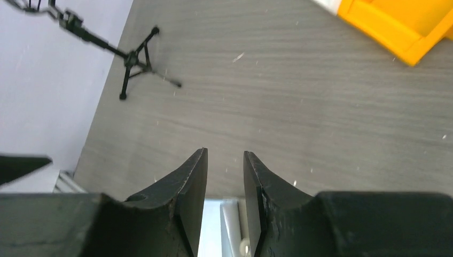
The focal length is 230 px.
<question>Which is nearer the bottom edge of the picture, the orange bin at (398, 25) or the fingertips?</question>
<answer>the fingertips</answer>
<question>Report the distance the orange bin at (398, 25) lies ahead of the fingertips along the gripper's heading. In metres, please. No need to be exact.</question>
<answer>0.17</answer>
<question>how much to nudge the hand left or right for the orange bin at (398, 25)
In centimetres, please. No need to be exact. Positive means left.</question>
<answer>-19</answer>
